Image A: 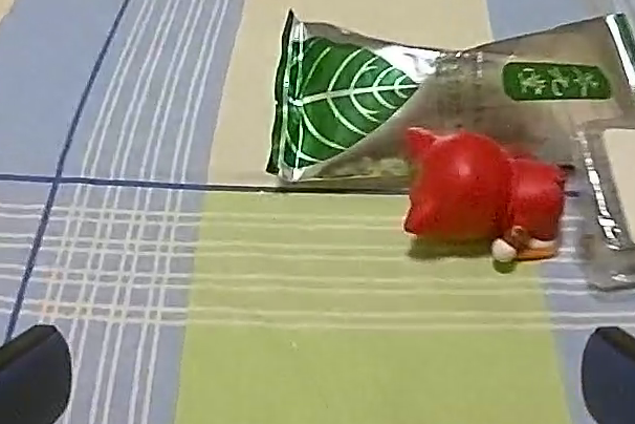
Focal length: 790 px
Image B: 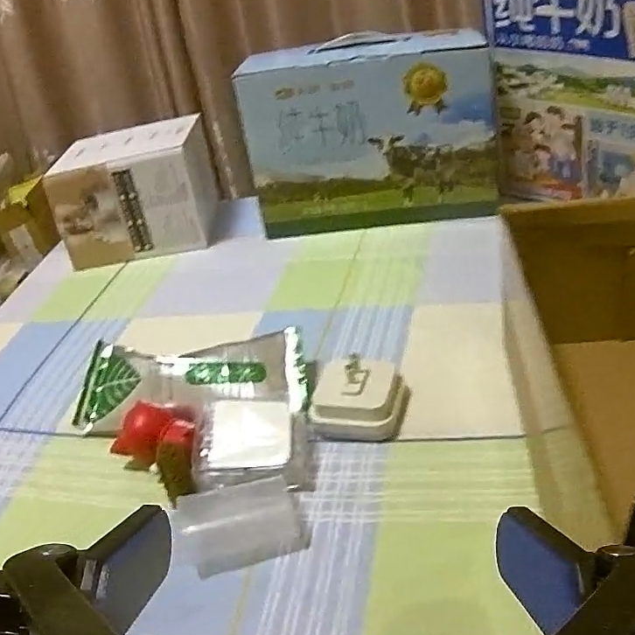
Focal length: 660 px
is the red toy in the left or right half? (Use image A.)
right
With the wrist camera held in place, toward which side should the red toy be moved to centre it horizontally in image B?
right
